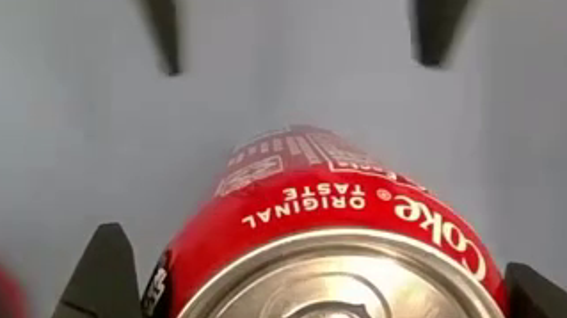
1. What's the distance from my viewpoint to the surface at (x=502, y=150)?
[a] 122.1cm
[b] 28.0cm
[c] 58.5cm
b
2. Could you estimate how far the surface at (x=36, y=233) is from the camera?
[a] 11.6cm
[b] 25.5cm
b
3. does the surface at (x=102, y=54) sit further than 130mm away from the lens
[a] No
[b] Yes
b
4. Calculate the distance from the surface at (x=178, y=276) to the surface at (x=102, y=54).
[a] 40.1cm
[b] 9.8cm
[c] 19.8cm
c
